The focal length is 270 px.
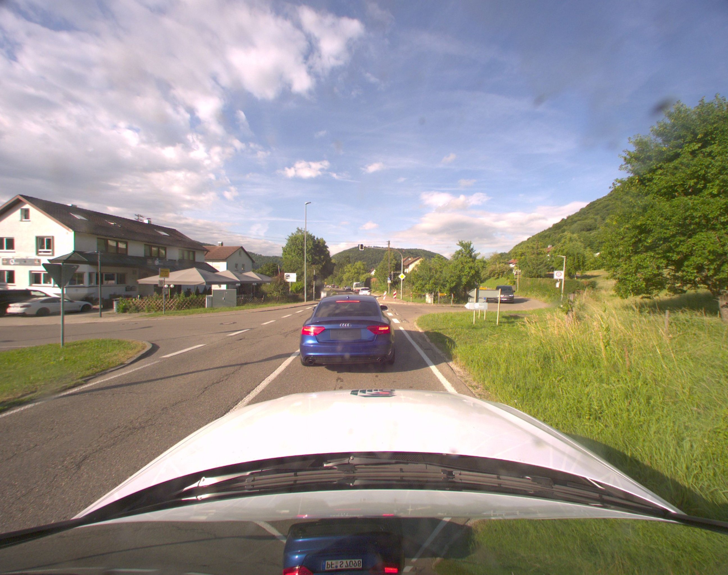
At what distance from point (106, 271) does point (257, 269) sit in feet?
58.1

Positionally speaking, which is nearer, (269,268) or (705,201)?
(705,201)

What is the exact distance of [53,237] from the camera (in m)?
24.6

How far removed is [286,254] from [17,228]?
47309 millimetres

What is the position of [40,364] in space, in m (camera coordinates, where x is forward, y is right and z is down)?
(6.50, -7.83, 1.85)

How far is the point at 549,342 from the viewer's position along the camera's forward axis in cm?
587

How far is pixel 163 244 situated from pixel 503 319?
37.4 m

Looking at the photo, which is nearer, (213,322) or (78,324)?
(213,322)

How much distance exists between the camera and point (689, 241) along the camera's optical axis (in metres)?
8.64

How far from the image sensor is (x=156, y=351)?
733cm

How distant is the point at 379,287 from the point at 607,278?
55.3 meters

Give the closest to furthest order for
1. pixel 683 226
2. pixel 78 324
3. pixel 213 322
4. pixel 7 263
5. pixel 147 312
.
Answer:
pixel 683 226 → pixel 213 322 → pixel 78 324 → pixel 147 312 → pixel 7 263

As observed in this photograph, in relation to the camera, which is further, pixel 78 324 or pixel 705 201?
pixel 78 324

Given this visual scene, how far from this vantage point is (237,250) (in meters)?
52.0

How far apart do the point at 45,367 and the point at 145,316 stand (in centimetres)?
1558

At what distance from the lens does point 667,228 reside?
28.3 ft

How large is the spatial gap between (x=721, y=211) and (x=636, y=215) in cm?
193

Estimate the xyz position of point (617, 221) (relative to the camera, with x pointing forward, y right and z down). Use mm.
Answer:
(12022, 10947, -2801)

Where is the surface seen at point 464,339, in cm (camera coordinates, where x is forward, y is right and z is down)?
(770, 269, 150)

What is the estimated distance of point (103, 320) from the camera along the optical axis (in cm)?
1802

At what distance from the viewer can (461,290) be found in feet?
99.3

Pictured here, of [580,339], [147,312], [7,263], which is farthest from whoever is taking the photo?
[7,263]

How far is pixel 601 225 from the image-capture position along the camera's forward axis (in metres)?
12.6
